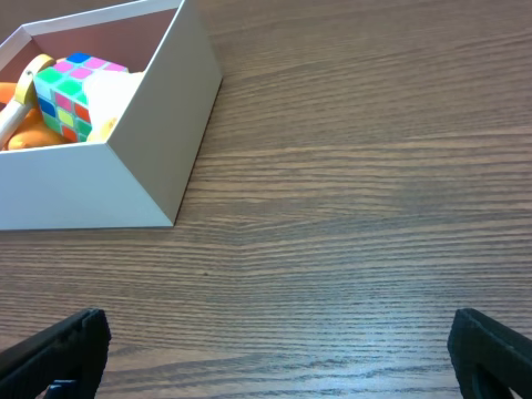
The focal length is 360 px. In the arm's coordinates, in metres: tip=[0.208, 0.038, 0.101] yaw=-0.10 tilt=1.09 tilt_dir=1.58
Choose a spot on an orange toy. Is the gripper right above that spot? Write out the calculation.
Orange toy: pixel (34, 134)
Where the gripper would land: (319, 397)
Gap right in the picture ≈ -0.220 m
Gap up in the picture ≈ 0.192 m
Picture right, in the arm's axes = (cos(yaw), sin(yaw)) = (cos(-0.10), sin(-0.10)) = (0.995, -0.100)
Picture up, in the arm's axes = (-sin(yaw), cos(yaw)) = (0.100, 0.995)
Move = gap right × picture right + gap up × picture up = -0.220 × (0.995, -0.100) + 0.192 × (0.100, 0.995) = (-0.200, 0.213) m
New position = tip + move = (0.208, 0.038) + (-0.200, 0.213) = (0.008, 0.251) m
Length of the move = √((-0.200)² + 0.213²) = 0.292 m
Lined up (within 0.02 m)? 0.292 ≥ 0.02, so no
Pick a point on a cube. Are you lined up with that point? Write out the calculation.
Cube: pixel (59, 81)
Where the gripper would land: (319, 397)
Gap right in the picture ≈ -0.183 m
Gap up in the picture ≈ 0.215 m
Picture right, in the arm's axes = (cos(yaw), sin(yaw)) = (cos(-0.10), sin(-0.10)) = (0.995, -0.100)
Picture up, in the arm's axes = (-sin(yaw), cos(yaw)) = (0.100, 0.995)
Move = gap right × picture right + gap up × picture up = -0.183 × (0.995, -0.100) + 0.215 × (0.100, 0.995) = (-0.161, 0.232) m
New position = tip + move = (0.208, 0.038) + (-0.161, 0.232) = (0.047, 0.270) m
Length of the move = √((-0.161)² + 0.232²) = 0.282 m
Lined up (within 0.02 m)? 0.282 ≥ 0.02, so no
